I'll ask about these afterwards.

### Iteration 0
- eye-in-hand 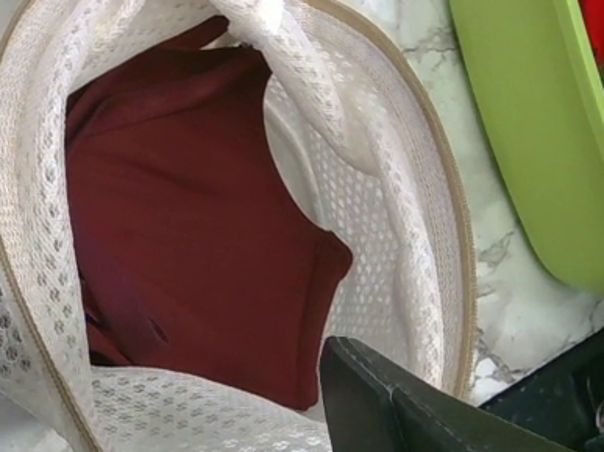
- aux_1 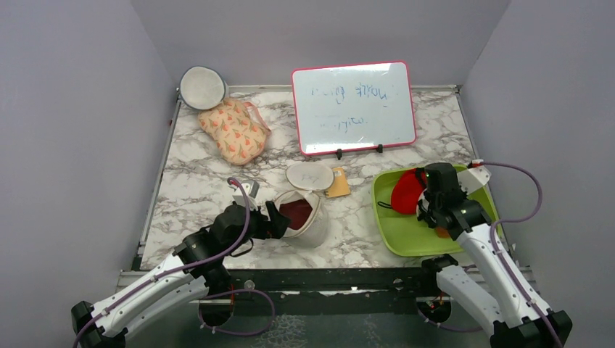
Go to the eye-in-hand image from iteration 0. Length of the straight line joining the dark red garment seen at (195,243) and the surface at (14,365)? 10.6 centimeters

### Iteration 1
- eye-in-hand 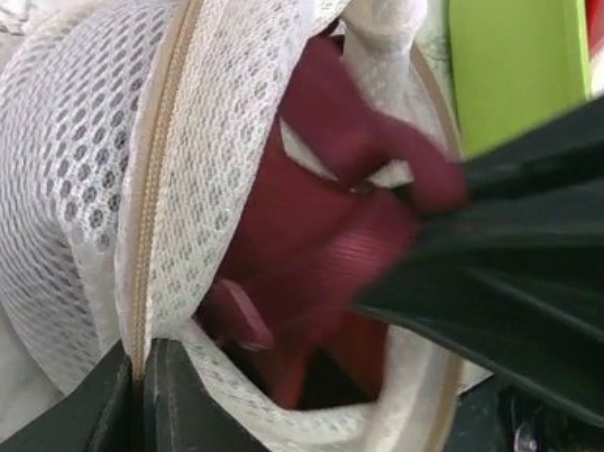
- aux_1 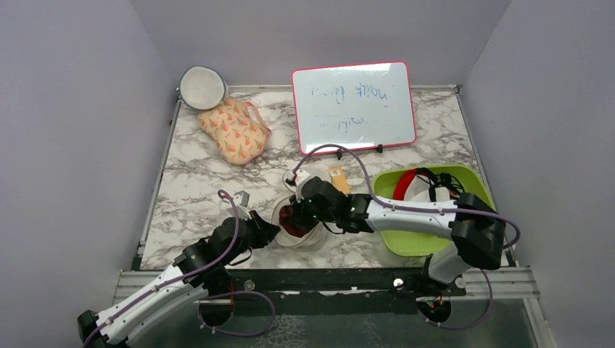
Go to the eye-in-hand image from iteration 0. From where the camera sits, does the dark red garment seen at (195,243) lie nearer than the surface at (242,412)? No

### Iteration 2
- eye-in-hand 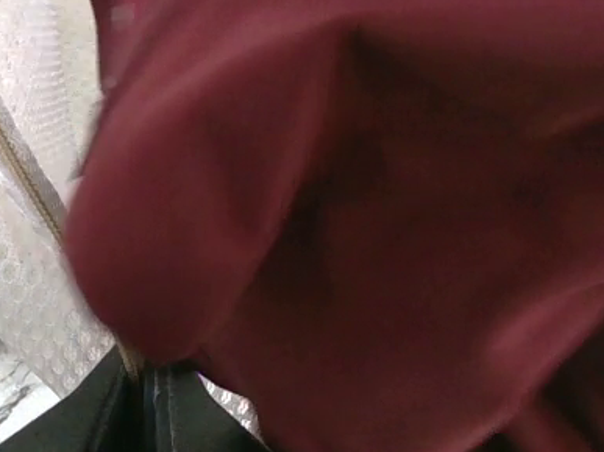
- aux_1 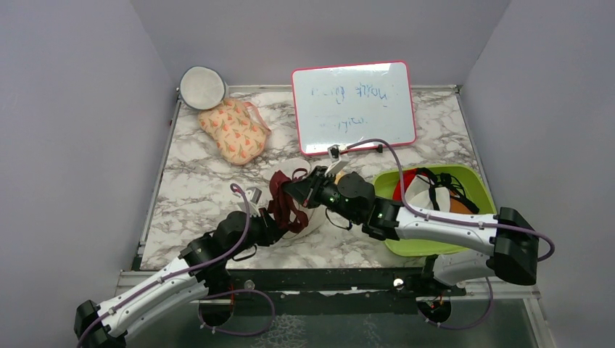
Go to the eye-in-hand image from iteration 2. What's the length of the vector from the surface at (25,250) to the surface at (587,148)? 11.2 centimeters
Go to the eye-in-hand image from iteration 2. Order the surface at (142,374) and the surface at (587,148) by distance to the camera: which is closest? The surface at (587,148)
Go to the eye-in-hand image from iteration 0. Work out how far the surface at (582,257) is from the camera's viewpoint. 40.5 centimeters
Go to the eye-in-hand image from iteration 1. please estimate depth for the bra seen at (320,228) 13.4 centimeters
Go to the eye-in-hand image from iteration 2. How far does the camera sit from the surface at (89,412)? 9.3 centimeters
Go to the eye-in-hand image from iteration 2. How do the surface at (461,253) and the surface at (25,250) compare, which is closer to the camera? The surface at (461,253)
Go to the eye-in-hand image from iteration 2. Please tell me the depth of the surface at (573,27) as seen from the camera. 7.9 centimeters
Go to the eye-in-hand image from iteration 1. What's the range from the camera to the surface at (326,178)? 14.1 centimeters
